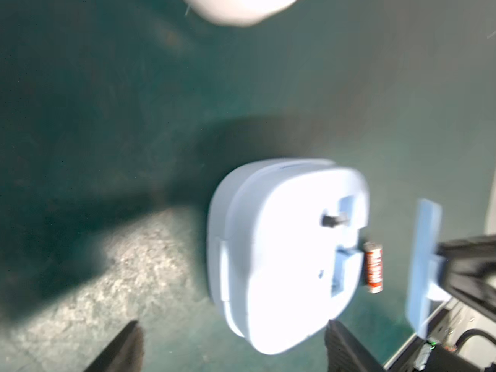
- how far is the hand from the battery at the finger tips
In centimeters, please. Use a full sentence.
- Measured at the fingertips, my distance to the battery is 18.6 centimetres.
